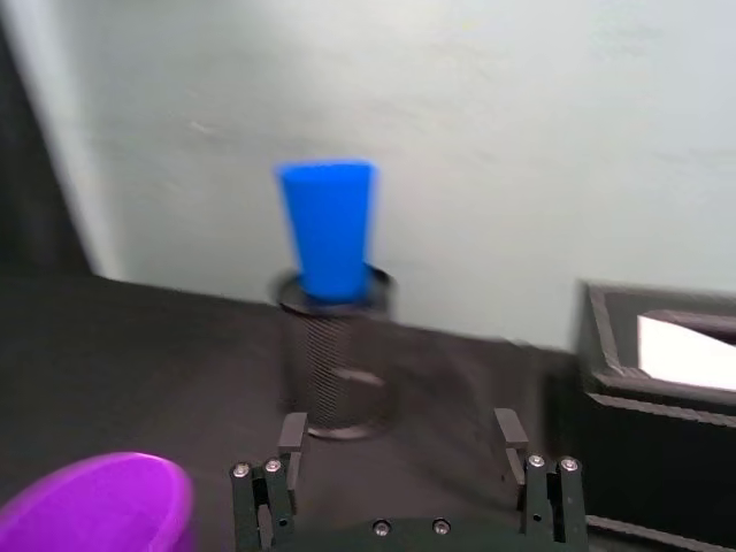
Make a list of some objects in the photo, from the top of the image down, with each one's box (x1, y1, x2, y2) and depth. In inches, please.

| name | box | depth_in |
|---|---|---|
| blue cup | [276, 161, 376, 304] | 10.3 |
| black mesh pen holder | [276, 268, 393, 439] | 11.2 |
| black tissue box | [558, 285, 736, 551] | 7.9 |
| purple cup | [0, 453, 193, 552] | 7.2 |

